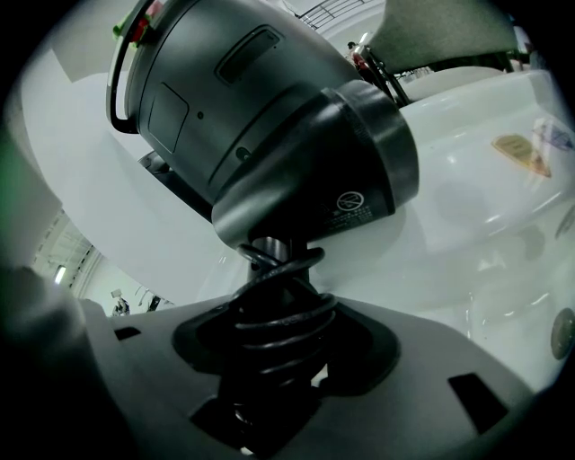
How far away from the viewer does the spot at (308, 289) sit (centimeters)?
Around 8.4 centimeters.
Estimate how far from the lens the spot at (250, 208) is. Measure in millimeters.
Around 91 millimeters.
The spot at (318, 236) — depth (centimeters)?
Around 9.7 centimeters.
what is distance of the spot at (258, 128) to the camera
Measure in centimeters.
Around 21.2 centimeters.
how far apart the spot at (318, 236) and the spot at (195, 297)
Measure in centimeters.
Around 37.3 centimeters.
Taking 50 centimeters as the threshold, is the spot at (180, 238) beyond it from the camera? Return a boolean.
False
